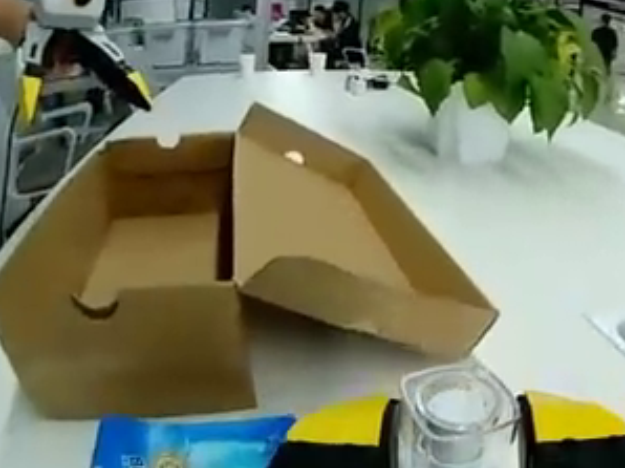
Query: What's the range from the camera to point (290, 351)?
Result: roughly 30 centimeters
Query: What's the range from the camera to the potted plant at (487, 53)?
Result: roughly 53 centimeters
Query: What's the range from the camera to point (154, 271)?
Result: roughly 38 centimeters
